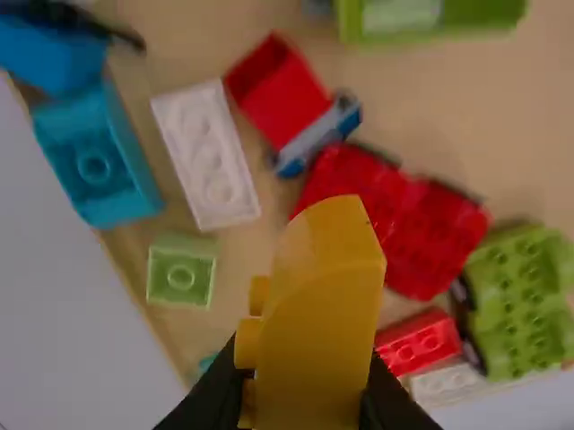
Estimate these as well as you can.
distance from fingertips to the curved yellow plastic block at (314,348)?
34 mm
